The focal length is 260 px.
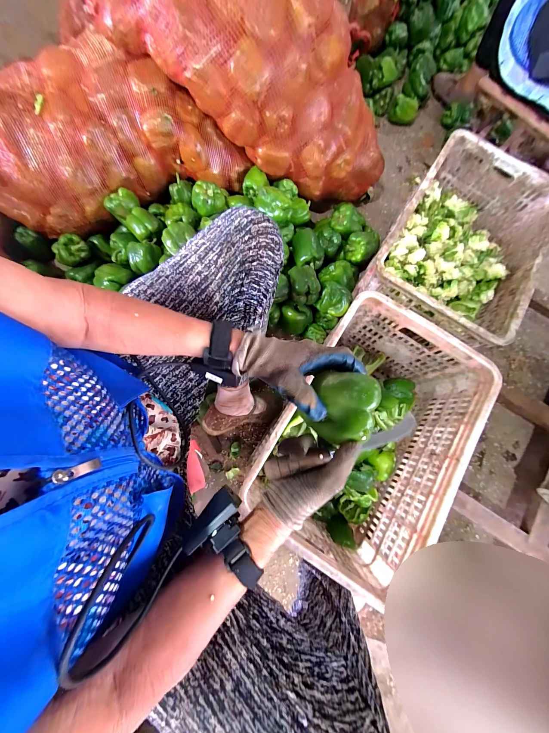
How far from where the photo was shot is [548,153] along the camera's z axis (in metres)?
1.031

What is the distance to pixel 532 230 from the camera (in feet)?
2.418

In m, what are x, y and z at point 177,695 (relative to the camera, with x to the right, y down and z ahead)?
(-0.092, 0.314, 0.245)

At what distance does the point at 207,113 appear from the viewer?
2.146 ft

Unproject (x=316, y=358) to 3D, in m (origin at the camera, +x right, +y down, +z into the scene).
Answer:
(0.050, -0.010, 0.304)

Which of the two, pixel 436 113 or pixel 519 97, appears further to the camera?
pixel 436 113

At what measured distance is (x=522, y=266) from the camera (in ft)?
2.157

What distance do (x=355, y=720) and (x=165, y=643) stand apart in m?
0.196

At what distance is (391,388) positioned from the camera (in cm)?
73.8

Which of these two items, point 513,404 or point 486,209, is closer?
point 513,404

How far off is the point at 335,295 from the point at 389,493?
1.722ft

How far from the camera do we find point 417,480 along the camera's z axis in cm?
56.9

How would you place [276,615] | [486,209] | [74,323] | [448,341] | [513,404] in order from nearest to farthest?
[74,323], [276,615], [448,341], [513,404], [486,209]

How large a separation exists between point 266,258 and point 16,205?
795 mm

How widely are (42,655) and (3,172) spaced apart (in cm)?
96.4

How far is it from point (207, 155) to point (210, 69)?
0.190 meters

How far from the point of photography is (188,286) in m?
0.364

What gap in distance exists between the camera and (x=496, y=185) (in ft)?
2.494

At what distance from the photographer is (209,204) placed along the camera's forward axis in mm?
677

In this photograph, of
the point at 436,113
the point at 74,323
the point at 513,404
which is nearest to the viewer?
the point at 74,323

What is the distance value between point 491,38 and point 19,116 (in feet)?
5.060

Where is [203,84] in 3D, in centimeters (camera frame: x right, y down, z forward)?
(-15.7, -62.4, 56.7)

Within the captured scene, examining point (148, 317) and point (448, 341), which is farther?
point (448, 341)
